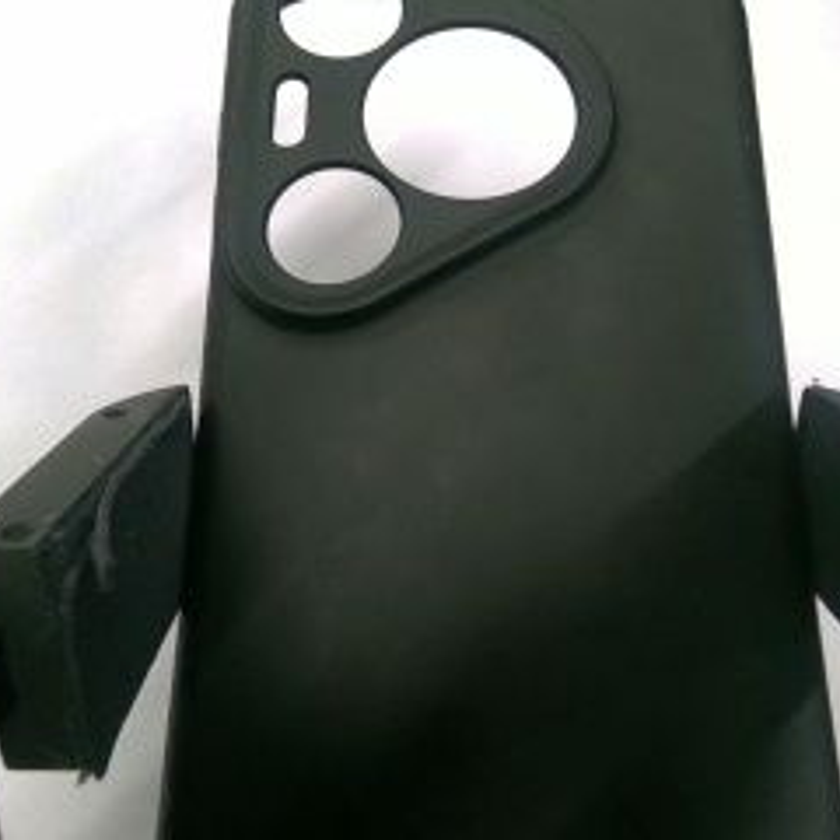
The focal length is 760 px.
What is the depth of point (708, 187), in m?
0.100
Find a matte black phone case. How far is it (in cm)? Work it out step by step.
Pixel: (502, 638)
Opposite edges: (201, 420), (789, 420)
Size in pixels = 789 - 201 = 588 px
Actual size ≈ 7.4 cm
Depth = focal length · actual size / size in pixels = 760 · 7.4 / 588 = 9.6 cm
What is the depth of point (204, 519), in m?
0.094
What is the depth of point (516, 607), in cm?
8.9
